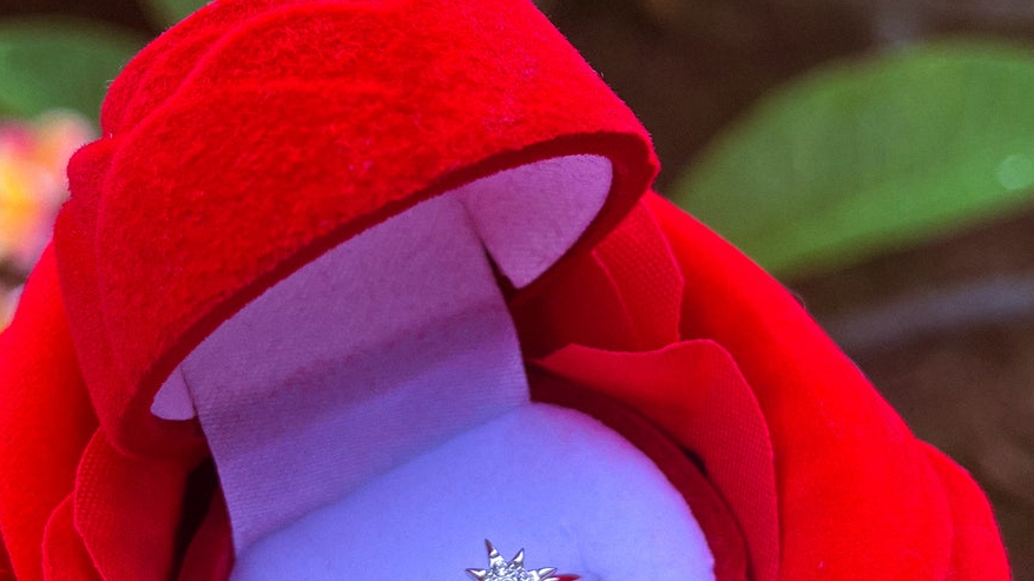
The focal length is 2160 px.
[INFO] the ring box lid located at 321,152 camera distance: 14.5 cm
